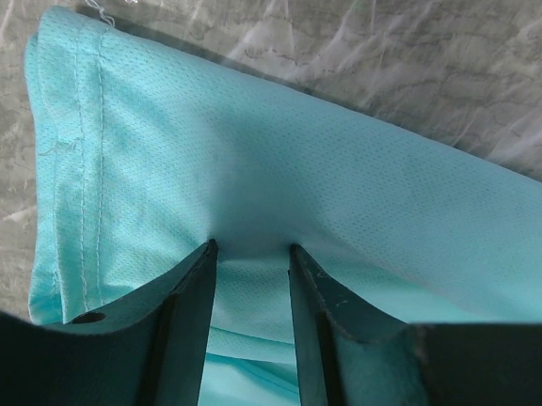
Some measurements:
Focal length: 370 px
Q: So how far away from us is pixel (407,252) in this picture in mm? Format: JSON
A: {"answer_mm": 142}
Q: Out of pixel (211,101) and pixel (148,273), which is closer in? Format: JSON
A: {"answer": "pixel (211,101)"}
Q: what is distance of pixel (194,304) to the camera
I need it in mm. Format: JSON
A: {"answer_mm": 105}
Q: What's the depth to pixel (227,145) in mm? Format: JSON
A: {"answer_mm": 121}
